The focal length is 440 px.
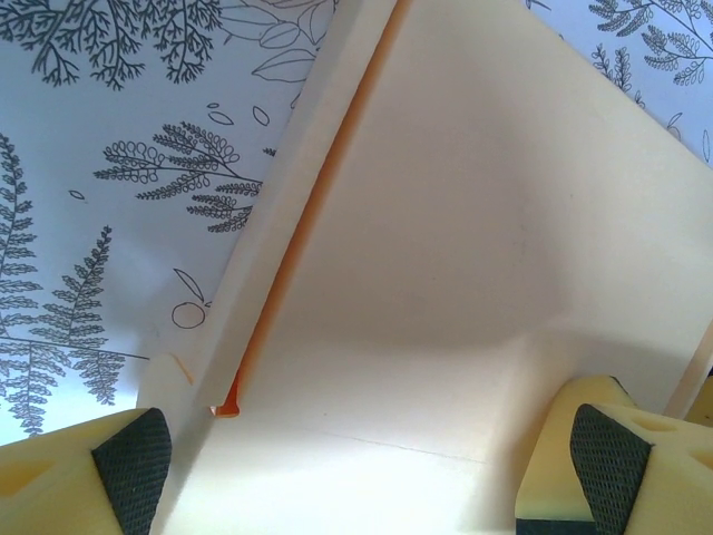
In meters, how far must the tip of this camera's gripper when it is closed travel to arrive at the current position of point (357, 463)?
0.018

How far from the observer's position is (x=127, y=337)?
0.117 m

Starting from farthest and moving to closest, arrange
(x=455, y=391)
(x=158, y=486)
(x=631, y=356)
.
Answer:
1. (x=631, y=356)
2. (x=455, y=391)
3. (x=158, y=486)

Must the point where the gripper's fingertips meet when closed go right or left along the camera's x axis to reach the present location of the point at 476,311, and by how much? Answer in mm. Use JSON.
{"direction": "right", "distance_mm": 27}

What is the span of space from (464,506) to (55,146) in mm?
140

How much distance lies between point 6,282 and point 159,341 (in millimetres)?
38

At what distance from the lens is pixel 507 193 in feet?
0.336

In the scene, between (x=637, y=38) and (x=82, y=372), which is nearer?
(x=82, y=372)

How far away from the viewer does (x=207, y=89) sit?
109 mm

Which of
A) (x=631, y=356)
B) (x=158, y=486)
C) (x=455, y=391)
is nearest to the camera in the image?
(x=158, y=486)

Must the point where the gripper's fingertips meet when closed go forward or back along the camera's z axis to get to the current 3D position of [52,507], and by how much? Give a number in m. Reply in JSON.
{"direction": "back", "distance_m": 0.032}

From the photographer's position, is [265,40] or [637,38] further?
[637,38]

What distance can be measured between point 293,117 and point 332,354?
6.4cm

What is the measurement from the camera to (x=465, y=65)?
0.300 feet

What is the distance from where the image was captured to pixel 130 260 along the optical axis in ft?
0.370

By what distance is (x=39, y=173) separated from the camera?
10.1 cm

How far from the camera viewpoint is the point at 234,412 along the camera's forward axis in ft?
0.308

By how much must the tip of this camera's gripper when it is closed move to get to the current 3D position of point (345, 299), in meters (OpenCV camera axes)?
(-0.005, -0.028, 0.001)

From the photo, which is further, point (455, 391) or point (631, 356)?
point (631, 356)

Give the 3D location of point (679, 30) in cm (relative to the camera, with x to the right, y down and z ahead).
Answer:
(11.8, -8.8, 15.9)

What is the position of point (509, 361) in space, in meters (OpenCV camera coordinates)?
(0.040, 0.025, 0.115)

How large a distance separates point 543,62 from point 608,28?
75 mm

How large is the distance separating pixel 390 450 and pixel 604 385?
0.059 m

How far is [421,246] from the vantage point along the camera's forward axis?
98 mm

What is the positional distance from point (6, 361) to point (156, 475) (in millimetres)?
54

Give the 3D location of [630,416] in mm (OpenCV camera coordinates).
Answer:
(51, 28, 81)

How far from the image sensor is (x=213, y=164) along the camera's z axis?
0.374 ft
